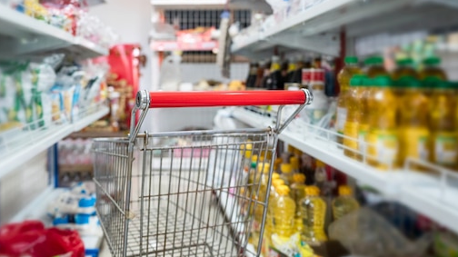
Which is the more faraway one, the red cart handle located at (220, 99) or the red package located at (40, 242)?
The red package.

